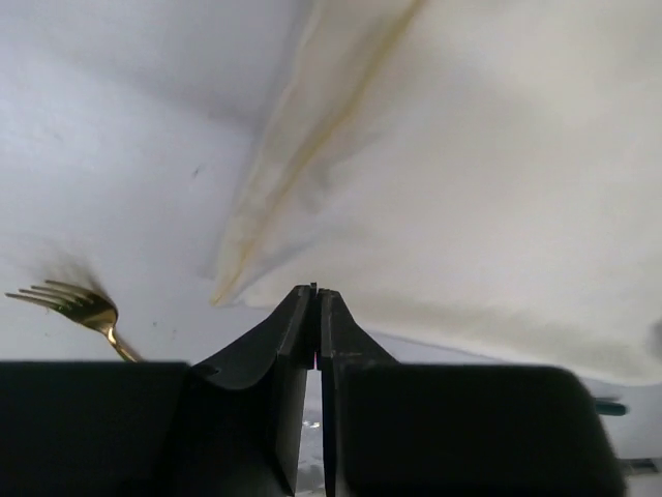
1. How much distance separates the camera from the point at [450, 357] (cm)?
31.3 cm
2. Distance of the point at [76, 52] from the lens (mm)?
140 mm
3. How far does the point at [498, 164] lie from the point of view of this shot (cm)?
20.9 cm
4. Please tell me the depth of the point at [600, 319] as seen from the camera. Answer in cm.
32.8 cm
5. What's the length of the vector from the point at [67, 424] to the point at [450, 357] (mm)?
311 mm
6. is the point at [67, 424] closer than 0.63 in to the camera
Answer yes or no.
No
